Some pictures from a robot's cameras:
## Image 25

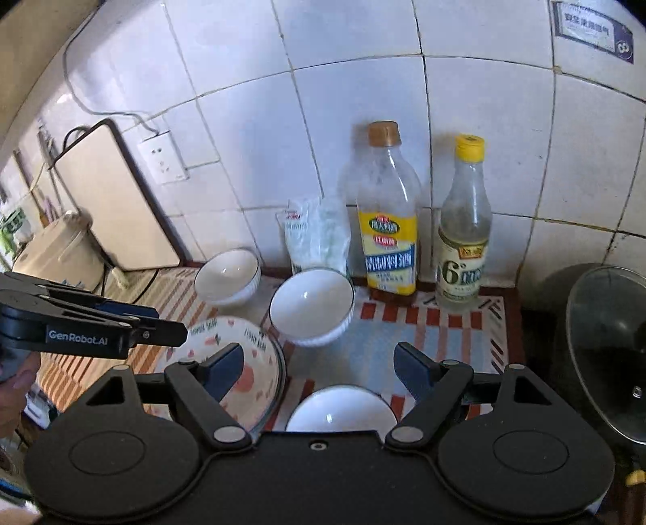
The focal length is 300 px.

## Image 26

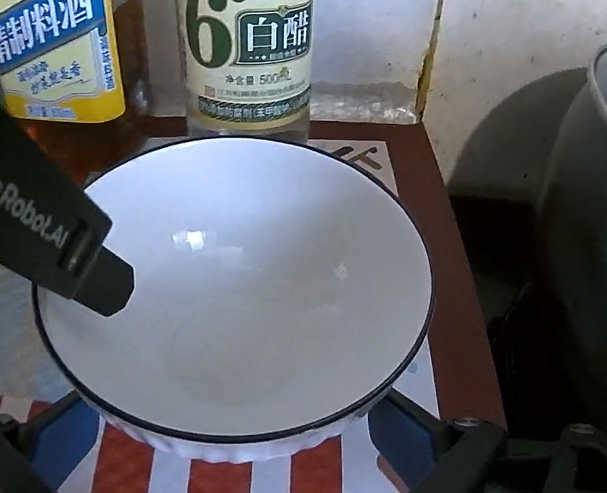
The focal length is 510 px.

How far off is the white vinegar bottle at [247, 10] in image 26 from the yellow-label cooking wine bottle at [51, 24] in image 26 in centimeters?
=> about 9.2 centimeters
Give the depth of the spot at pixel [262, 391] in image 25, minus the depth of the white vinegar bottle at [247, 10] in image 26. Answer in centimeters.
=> 15.3 centimeters
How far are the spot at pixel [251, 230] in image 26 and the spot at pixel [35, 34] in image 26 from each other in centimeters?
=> about 15.0 centimeters
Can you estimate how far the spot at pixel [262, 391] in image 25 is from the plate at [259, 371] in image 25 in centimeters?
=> about 2.9 centimeters
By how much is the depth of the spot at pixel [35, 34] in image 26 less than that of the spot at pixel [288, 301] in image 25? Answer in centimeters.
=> 21.9 centimeters
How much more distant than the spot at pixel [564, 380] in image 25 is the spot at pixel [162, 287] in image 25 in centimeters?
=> about 34.4 centimeters
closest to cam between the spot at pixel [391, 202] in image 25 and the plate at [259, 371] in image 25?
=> the spot at pixel [391, 202] in image 25
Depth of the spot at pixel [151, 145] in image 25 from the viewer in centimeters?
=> about 39.0 centimeters
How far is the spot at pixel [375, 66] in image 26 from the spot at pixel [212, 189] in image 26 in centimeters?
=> about 17.7 centimeters
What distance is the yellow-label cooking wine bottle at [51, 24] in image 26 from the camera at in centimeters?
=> about 20.7 centimeters
